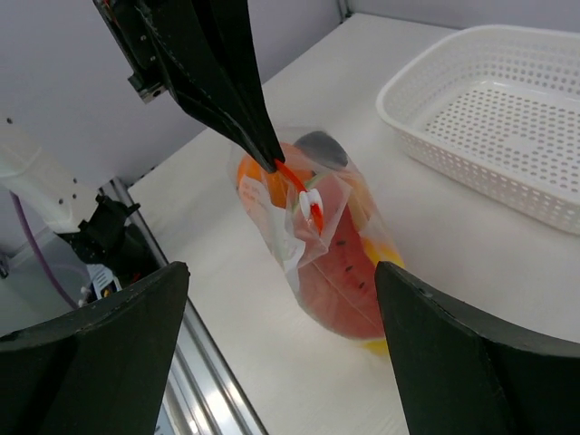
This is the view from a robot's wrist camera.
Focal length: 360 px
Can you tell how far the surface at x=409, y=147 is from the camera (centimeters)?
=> 50.1 centimeters.
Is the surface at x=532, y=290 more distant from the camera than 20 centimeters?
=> Yes.
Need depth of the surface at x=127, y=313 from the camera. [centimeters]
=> 9.2 centimeters.
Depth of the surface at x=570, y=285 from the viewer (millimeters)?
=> 358 millimeters.
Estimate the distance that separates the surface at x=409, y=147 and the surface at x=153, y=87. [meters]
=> 0.377 meters.
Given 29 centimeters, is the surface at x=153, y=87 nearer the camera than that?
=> Yes.
